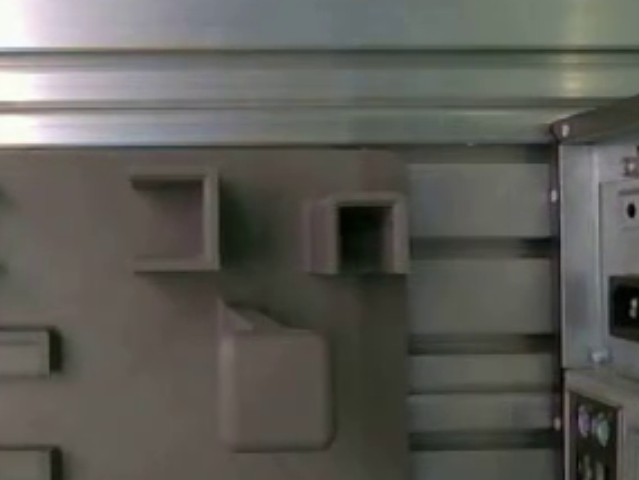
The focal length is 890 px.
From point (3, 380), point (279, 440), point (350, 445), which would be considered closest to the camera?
point (279, 440)

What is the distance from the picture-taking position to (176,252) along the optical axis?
35.8 centimetres

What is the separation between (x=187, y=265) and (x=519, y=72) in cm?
16.6

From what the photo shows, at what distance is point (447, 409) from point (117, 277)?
14.8 cm

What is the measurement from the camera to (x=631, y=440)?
12.92 inches

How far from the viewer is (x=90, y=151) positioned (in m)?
0.360

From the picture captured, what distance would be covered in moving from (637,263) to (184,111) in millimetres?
185

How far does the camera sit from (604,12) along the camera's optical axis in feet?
1.293

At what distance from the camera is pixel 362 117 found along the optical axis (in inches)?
14.87

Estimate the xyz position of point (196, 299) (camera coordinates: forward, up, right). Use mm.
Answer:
(359, -24, -51)

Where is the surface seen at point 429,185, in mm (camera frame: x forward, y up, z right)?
(382, 23, 44)

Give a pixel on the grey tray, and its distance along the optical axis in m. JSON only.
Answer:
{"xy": [146, 355], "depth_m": 0.356}

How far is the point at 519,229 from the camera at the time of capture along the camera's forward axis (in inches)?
15.24

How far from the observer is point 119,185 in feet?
1.163

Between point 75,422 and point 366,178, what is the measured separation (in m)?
0.155

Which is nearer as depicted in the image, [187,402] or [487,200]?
[187,402]

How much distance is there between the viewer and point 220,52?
36.9 cm

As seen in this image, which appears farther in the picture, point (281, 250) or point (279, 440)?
point (281, 250)
